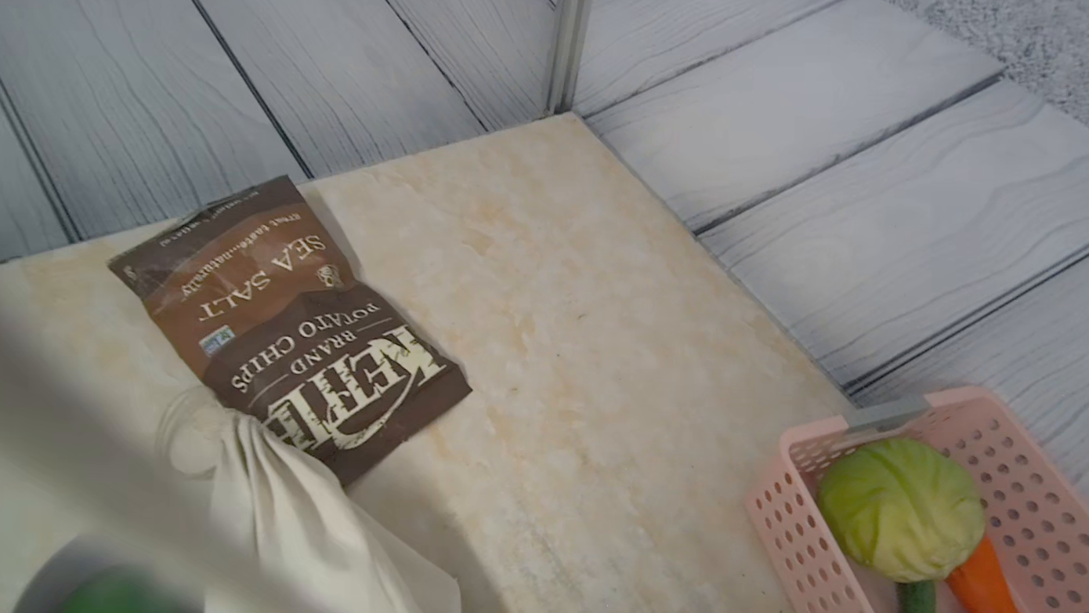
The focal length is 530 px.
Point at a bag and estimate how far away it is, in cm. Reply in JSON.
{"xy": [302, 350], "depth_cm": 40.1}
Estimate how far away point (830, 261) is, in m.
0.49
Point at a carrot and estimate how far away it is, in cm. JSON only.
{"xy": [981, 588], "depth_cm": 37.8}
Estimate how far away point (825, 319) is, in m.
0.51
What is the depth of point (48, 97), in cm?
51.9
